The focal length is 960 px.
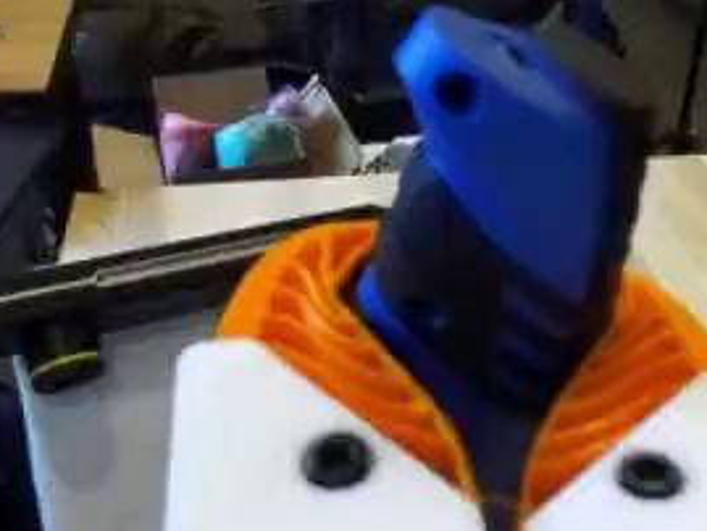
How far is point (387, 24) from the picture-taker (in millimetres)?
1835

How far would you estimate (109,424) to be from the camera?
311 millimetres

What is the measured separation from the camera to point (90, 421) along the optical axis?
0.311 metres

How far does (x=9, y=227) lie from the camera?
865mm

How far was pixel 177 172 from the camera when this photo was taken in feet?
3.758

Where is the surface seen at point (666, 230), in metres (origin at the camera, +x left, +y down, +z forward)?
(-0.294, -0.033, 0.876)

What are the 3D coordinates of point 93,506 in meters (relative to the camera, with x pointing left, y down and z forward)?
(0.076, 0.071, 0.304)

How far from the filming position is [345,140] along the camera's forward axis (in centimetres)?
119.6

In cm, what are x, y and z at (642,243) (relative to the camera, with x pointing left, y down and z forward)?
(-26.6, -2.0, 85.9)

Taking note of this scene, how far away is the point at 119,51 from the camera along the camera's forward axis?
8.055 feet

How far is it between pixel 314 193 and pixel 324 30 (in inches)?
42.95

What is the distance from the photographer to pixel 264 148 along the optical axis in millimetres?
1139

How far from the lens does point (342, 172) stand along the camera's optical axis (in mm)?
1181
